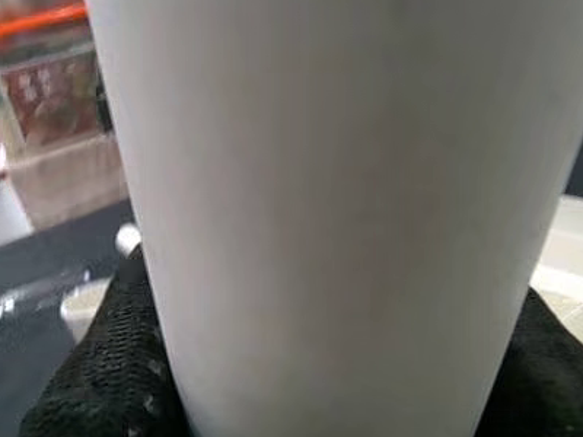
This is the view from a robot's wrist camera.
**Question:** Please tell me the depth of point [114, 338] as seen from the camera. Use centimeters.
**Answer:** 6.3 centimeters

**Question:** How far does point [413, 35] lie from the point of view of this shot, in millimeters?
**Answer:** 45 millimeters

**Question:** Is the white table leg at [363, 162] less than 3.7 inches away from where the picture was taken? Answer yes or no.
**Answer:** yes

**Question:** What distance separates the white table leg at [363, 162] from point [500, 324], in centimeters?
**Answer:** 2.3 centimeters

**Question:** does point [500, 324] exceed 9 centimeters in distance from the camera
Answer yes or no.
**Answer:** no

